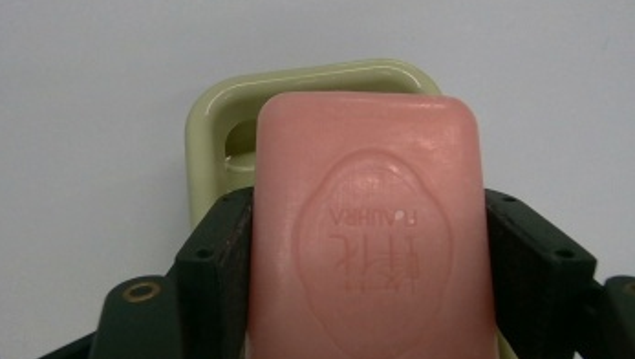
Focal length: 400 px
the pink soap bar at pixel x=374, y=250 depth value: 8 cm
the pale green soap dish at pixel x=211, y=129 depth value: 12 cm
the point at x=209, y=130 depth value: 12 cm
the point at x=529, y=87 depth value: 17 cm
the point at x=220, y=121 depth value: 13 cm
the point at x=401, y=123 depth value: 9 cm
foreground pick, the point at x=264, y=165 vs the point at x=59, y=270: the point at x=264, y=165
